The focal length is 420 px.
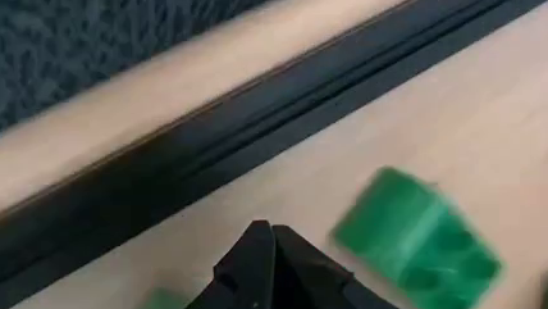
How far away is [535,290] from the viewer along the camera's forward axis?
0.605ft

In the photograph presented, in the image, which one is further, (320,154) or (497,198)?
(497,198)

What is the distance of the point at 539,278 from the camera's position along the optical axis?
0.185 metres

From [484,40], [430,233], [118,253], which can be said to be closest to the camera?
[118,253]

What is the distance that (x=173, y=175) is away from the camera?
0.366ft

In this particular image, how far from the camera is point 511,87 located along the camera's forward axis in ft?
0.546

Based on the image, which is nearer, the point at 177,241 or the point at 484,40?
the point at 177,241

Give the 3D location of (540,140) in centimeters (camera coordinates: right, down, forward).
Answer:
(10.6, -0.5, 17.5)

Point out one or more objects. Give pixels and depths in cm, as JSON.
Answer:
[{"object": "green block", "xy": [415, 244], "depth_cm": 13.6}]

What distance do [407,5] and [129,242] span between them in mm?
108

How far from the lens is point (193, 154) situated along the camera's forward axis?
0.366 feet

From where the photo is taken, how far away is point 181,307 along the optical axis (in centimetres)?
12.7

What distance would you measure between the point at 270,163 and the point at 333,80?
32 millimetres

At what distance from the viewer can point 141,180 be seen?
10.8 centimetres

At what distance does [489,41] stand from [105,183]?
14.2 centimetres

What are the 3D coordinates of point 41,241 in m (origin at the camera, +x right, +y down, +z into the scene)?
(-0.059, 0.022, 0.100)

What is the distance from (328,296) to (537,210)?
0.150m

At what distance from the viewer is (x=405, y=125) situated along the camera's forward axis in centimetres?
15.0
